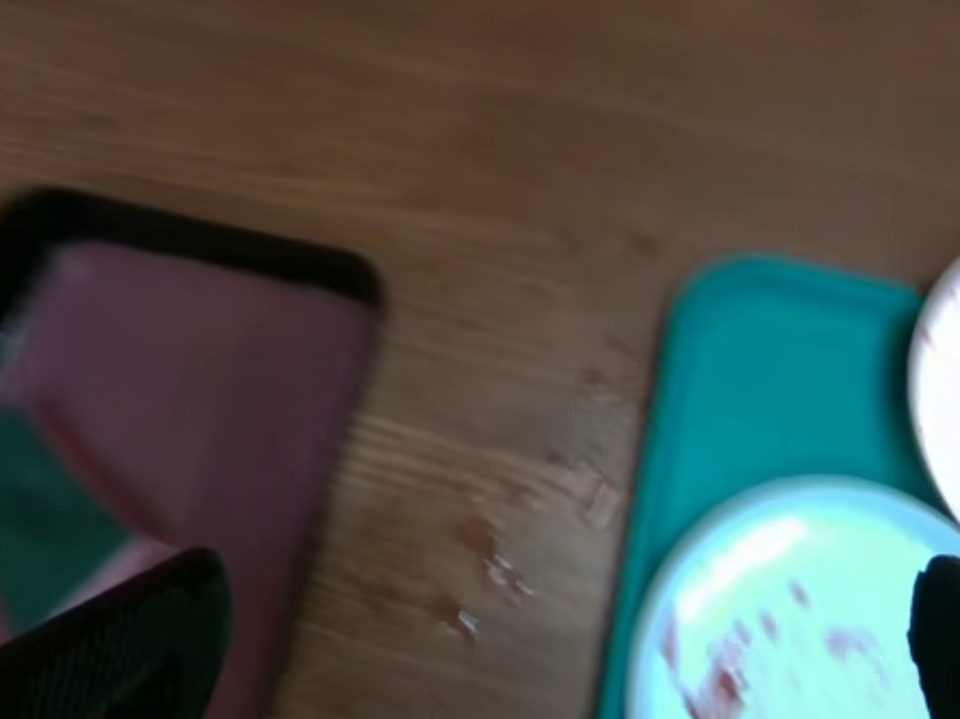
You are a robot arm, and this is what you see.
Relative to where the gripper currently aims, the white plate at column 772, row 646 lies 9.0 cm to the right and 18.9 cm down.
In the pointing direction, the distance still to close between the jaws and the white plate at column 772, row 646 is 15.0 cm.
